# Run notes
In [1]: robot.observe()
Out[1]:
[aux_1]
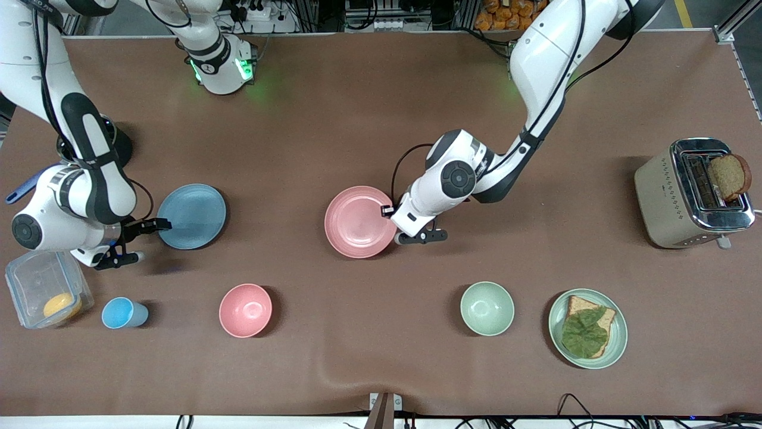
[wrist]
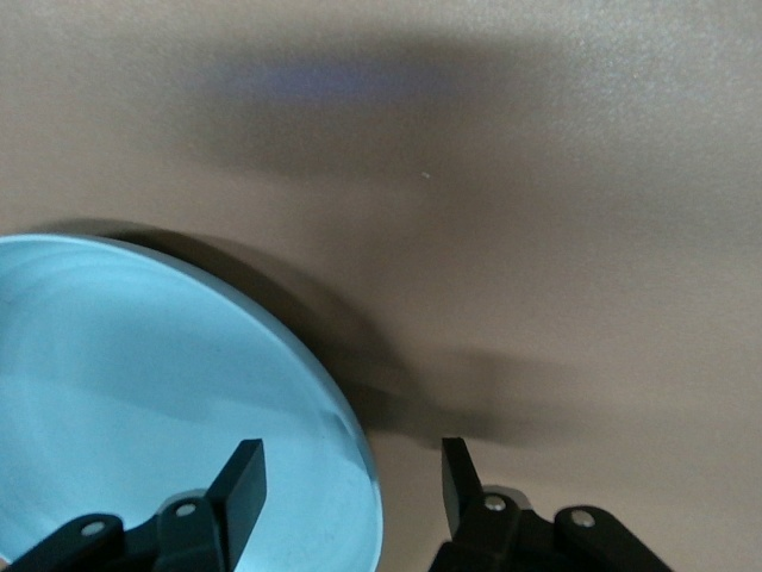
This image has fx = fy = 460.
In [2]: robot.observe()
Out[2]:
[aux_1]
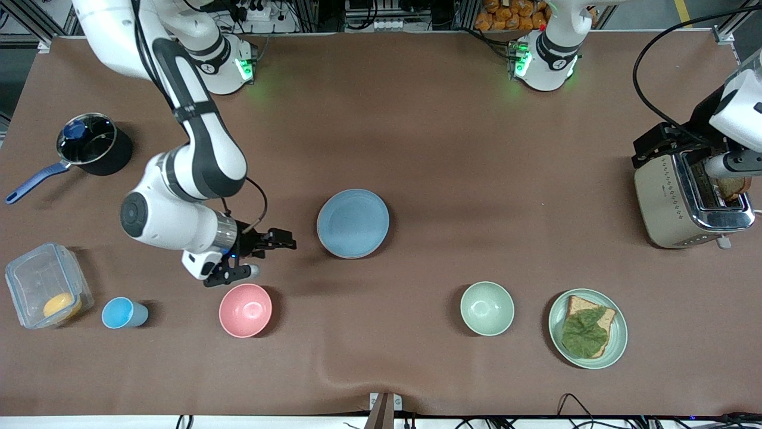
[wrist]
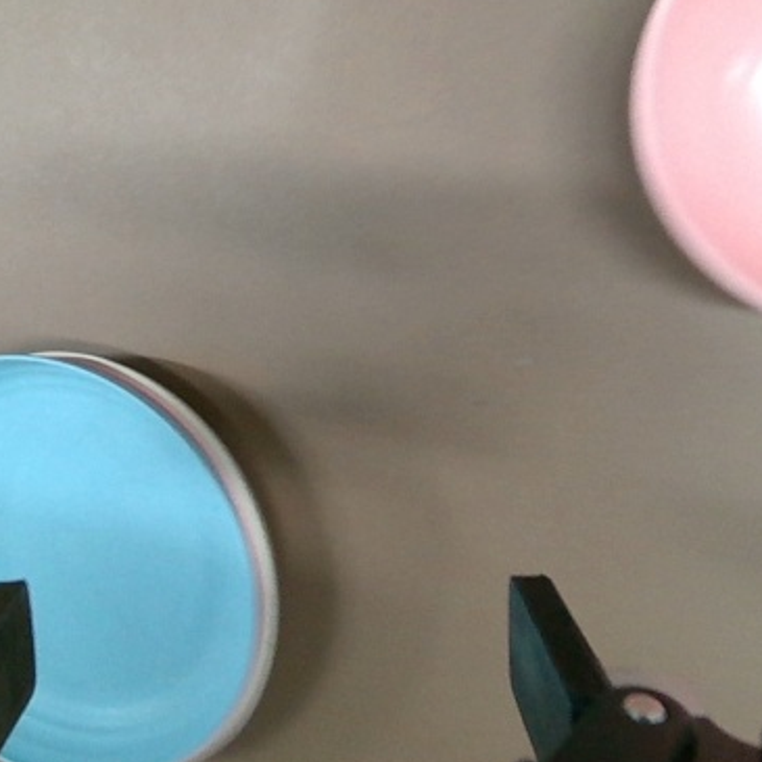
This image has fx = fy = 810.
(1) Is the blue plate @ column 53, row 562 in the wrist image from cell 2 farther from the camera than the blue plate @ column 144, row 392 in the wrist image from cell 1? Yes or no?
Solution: Yes
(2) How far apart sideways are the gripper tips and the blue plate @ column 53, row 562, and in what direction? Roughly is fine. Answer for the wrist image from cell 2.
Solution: Left 11 centimetres
